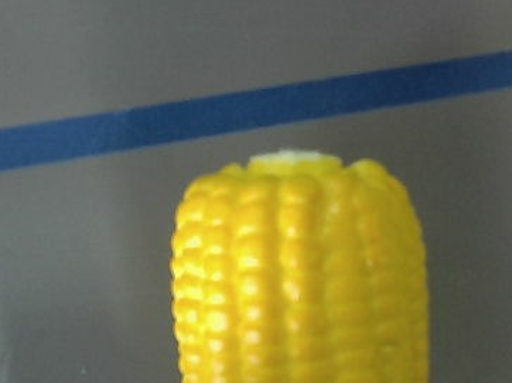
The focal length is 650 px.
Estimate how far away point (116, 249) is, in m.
0.160
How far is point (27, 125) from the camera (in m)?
0.154
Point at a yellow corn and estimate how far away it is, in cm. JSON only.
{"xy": [299, 270], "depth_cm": 11.8}
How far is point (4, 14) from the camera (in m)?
0.151
